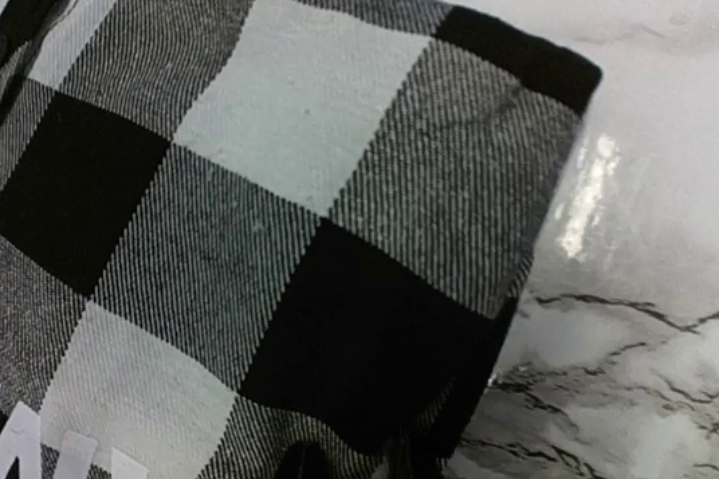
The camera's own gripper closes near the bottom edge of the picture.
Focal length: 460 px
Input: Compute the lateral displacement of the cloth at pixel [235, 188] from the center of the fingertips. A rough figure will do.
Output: Left 2 cm.
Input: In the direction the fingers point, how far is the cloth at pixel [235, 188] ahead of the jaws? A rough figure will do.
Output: Approx. 3 cm.
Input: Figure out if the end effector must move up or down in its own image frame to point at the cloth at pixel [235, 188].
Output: Up.
